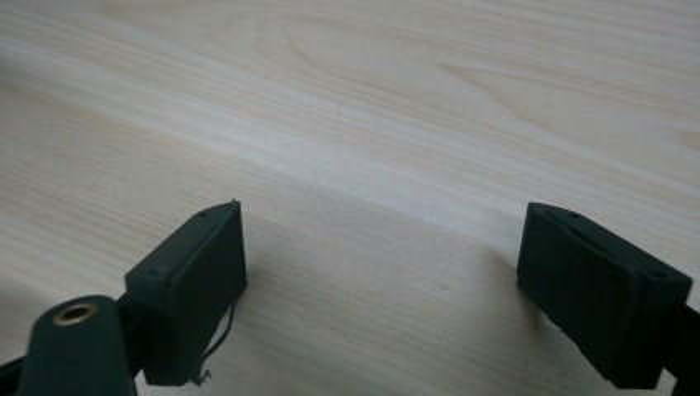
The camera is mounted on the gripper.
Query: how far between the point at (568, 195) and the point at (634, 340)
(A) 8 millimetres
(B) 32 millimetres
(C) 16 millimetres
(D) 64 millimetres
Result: (D)
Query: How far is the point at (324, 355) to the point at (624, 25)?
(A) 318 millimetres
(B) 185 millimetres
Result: (B)
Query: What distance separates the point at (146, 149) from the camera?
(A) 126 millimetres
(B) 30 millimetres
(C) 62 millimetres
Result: (A)
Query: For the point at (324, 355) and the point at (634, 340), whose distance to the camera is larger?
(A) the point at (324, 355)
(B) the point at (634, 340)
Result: (A)
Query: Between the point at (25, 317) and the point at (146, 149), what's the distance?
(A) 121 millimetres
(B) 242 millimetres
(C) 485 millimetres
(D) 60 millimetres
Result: (D)
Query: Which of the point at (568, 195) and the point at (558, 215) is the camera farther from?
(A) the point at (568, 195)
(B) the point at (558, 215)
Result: (A)
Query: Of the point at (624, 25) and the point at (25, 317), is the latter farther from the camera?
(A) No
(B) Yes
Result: (A)
